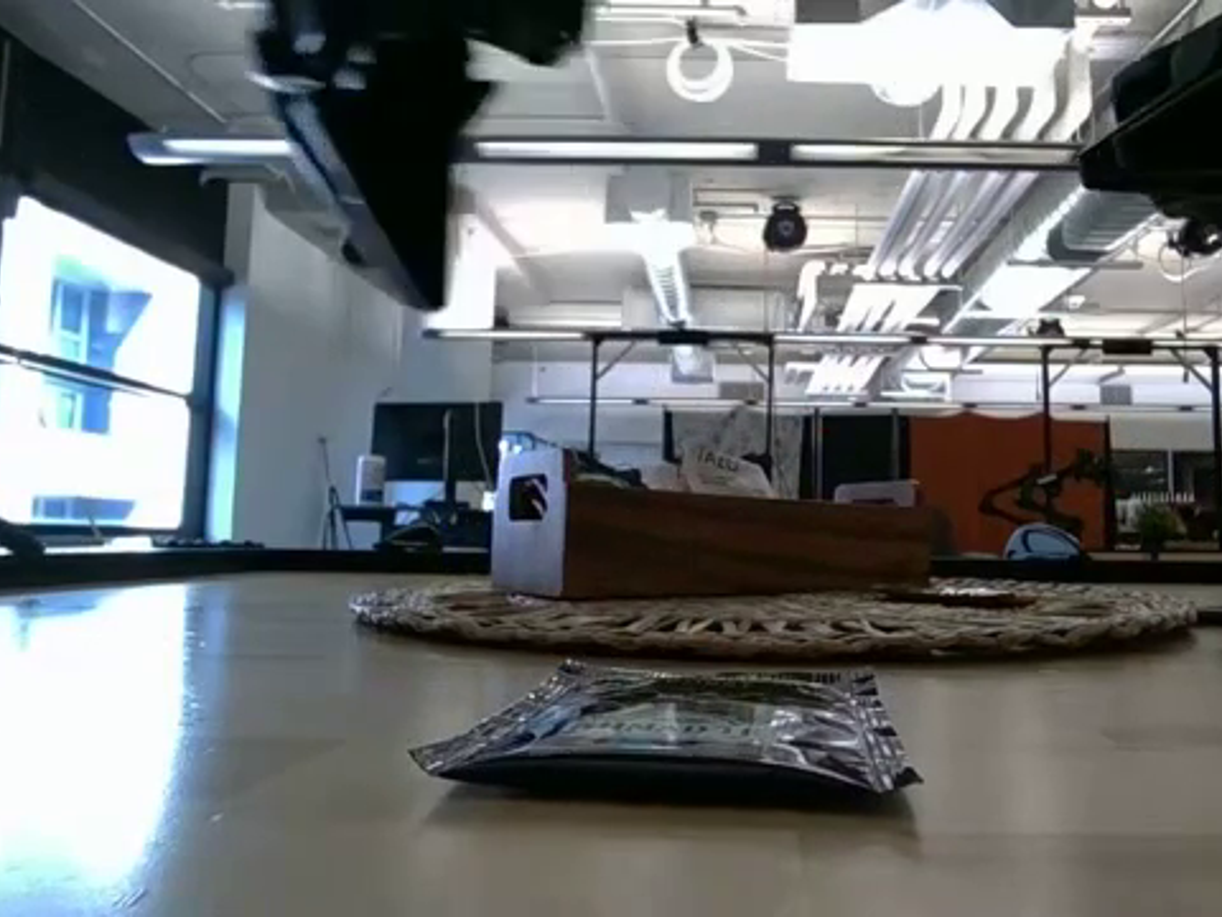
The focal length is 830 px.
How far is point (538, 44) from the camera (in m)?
0.324
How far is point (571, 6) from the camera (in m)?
0.291
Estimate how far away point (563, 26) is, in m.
0.292
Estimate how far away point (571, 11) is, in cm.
29.1
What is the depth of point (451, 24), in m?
0.211
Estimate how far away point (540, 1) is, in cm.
28.5
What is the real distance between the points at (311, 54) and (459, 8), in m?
0.041
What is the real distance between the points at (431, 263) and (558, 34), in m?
0.102
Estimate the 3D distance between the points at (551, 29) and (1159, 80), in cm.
23.8
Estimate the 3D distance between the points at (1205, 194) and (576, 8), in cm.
22.2
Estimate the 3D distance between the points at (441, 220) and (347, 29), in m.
0.081
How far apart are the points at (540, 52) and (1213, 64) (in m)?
0.241
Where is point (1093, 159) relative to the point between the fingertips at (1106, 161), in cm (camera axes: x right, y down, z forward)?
0.0, -0.4, 0.8
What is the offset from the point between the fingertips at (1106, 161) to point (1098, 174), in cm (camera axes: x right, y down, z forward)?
0.2, 0.1, 0.9
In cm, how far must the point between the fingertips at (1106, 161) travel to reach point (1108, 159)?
1.1
